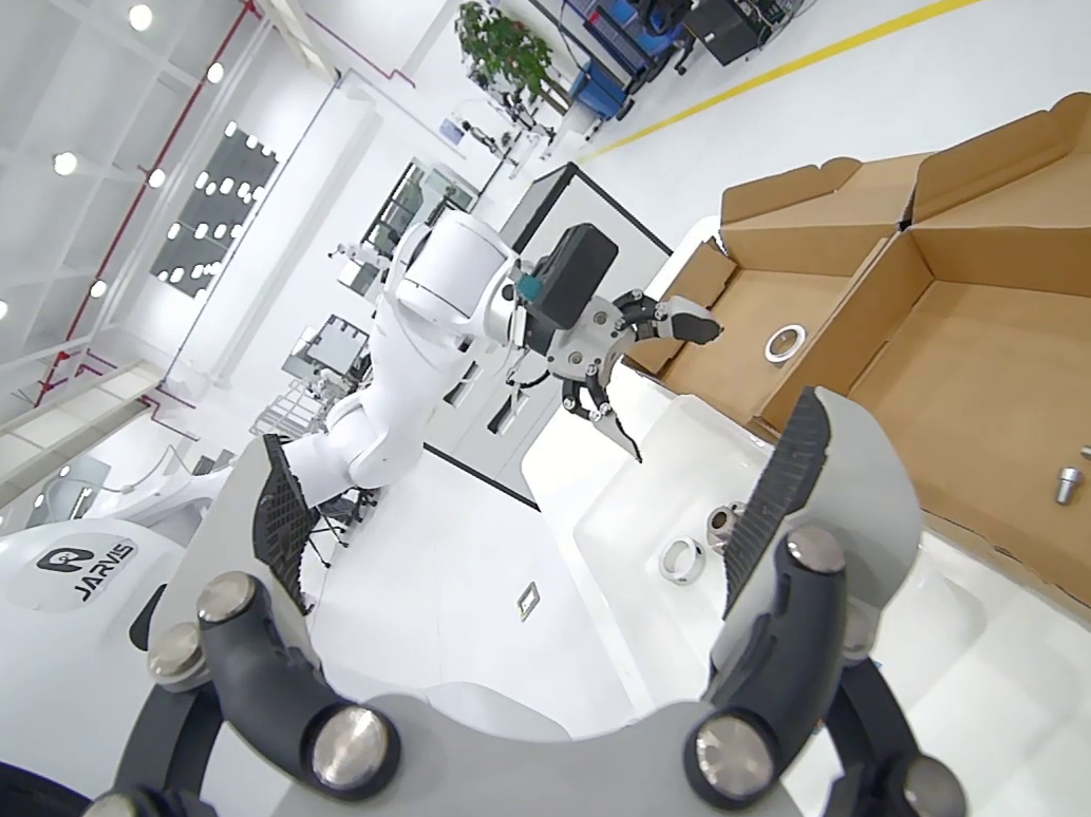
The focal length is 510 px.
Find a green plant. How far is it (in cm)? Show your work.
Position in the image: (501, 48)
Edge pixels: (456, 22), (546, 75)
Size in pixels = sqrt((546 - 456)^2 + (75 - 22)^2) = 104 px
Real size: about 99.7 cm
Depth = focal length * real size / size in pixels = 510 * 99.7 / 104 = 488.9 cm
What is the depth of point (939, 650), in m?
0.311
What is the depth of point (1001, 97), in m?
1.412
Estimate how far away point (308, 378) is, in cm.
559.2
